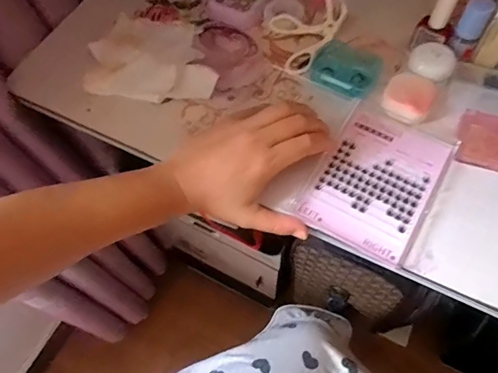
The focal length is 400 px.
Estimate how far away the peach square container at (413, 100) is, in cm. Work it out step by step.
Endpoints: (385, 87), (430, 108)
Real size ≈ 5.0 cm
Apparent size = sqrt((430 - 385)^2 + (108 - 87)^2) = 50 px
Distance from the camera = focal length * real size / apparent size = 400 * 5.0 / 50 = 40.0 cm
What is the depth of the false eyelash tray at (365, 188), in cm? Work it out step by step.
Endpoints: (399, 122), (340, 241)
Real size ≈ 12.3 cm
Apparent size = sqrt((399 - 340)^2 + (241 - 122)^2) = 133 px
Distance from the camera = focal length * real size / apparent size = 400 * 12.3 / 133 = 37.0 cm
